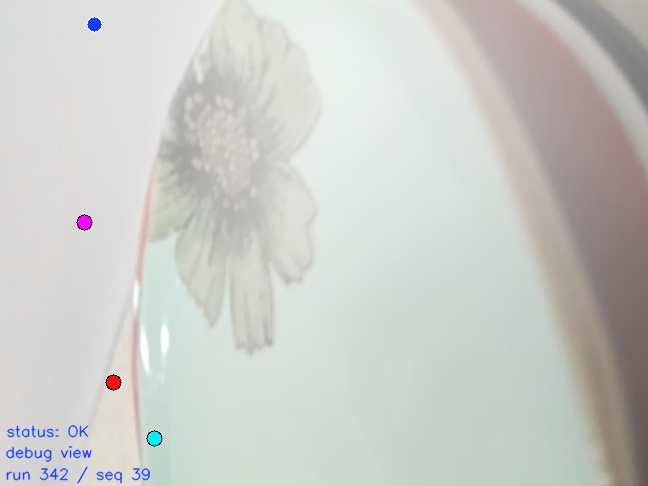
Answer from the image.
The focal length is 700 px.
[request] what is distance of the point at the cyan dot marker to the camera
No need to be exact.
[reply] 22 cm.
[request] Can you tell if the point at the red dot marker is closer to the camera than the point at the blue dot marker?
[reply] No.
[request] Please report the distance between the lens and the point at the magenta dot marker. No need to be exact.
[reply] 38 cm.
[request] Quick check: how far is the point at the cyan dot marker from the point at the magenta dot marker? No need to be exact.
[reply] 20 cm.
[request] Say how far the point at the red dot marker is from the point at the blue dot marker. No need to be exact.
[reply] 20 cm.
